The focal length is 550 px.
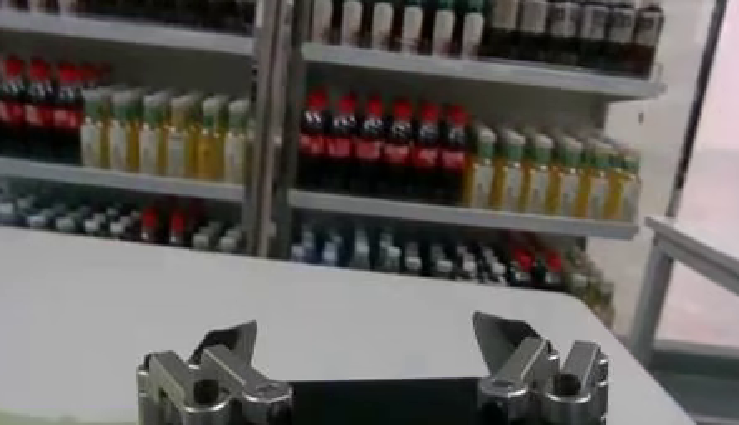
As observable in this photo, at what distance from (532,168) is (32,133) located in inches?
49.12

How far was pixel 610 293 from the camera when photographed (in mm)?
1427

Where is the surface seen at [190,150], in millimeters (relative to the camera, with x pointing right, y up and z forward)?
(-447, 155, 1359)

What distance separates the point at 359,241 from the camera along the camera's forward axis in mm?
1453

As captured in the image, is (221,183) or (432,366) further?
(221,183)

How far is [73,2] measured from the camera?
129.6 cm

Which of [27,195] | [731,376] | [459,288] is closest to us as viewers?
[459,288]

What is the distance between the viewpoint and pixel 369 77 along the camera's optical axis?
5.193ft

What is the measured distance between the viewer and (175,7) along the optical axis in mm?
1316

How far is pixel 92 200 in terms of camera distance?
159.3 centimetres

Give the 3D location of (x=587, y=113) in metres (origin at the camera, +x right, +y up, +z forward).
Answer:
(0.654, 0.297, 1.673)

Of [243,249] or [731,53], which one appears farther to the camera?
[731,53]

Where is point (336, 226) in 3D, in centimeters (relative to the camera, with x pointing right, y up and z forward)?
(-9.7, -4.1, 159.0)

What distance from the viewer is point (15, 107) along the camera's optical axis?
1323 mm

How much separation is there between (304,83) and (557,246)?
2.733ft

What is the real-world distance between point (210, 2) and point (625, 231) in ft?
3.813

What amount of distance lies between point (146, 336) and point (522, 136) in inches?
44.09

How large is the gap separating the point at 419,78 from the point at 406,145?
32.8cm

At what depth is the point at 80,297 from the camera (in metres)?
0.514

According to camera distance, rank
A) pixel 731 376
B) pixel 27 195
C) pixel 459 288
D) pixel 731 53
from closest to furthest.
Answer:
pixel 459 288 < pixel 27 195 < pixel 731 53 < pixel 731 376

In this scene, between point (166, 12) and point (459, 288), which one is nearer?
point (459, 288)

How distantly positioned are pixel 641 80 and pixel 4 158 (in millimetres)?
1558

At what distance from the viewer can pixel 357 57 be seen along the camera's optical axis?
130.6 centimetres
